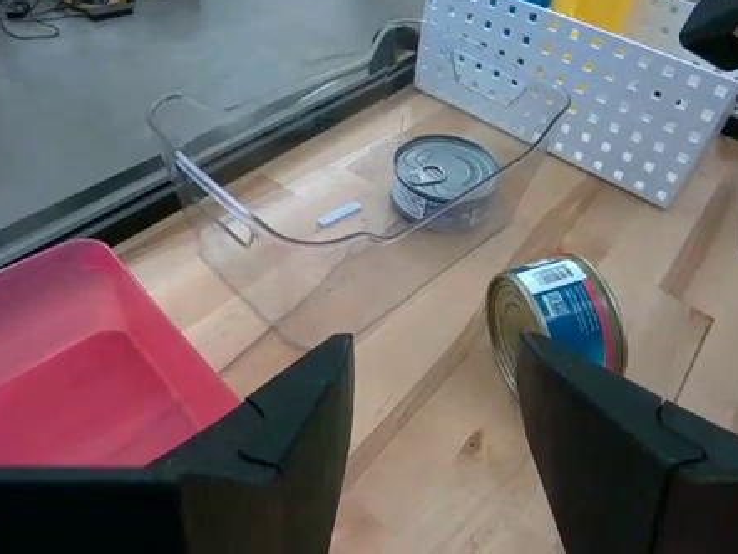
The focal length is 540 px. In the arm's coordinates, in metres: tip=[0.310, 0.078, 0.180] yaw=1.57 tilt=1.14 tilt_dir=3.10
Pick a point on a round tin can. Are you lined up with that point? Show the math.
Round tin can: pixel (549, 300)
Spot straight below the gripper: below the picture
Gap right in the picture: about 0.083 m
Gap up in the picture: about 0.119 m
Picture right, in the arm's axes = (cos(yaw), sin(yaw)) = (cos(1.57), sin(1.57)) = (0.001, 1.000)
Picture up, in the arm's axes = (-sin(yaw), cos(yaw)) = (-1.000, 0.001)
Move = gap right * picture right + gap up * picture up = 0.083 * (0.001, 1.000) + 0.119 * (-1.000, 0.001) = (-0.119, 0.083) m
Goal = tip + move = (0.310, 0.078) + (-0.119, 0.083) = (0.191, 0.161) m
Distance to move = sqrt((-0.119)^2 + 0.083^2) = 0.145 m
Lined up (within 0.02 m)? 0.145 >= 0.02, so no
